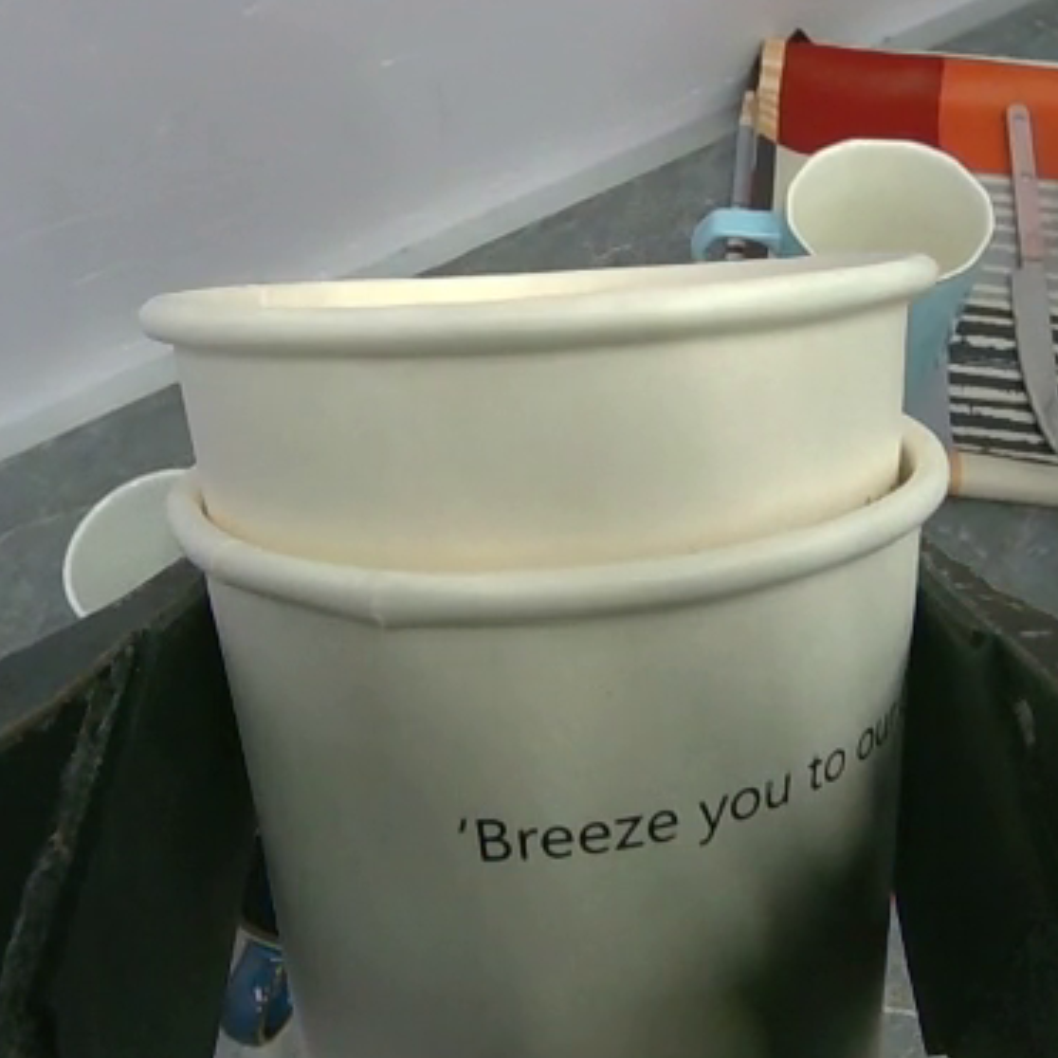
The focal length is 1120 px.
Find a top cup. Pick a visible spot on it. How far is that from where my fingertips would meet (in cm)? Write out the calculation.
Where the fingertips would meet: at (575, 538), depth ~ 14.9 cm
Top cup: at (536, 422), depth ~ 8.0 cm
Ahead = object depth - fingertip depth = 8.0 - 14.9 = -6.9 cm
Right of the fingertips ~ -0.2 cm
Down from the fingertips ~ -1.7 cm
Distance = sqrt(ahead**2 + right**2 + down**2) = sqrt((-6.9)**2 + (-0.2)**2 + (-1.7)**2) = 7.1 cm
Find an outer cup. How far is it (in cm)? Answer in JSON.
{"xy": [575, 809], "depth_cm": 8.6}
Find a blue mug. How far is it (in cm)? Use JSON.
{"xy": [866, 194], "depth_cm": 47.8}
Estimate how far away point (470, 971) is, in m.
0.09
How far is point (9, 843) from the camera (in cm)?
7.4
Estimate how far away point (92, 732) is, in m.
0.09
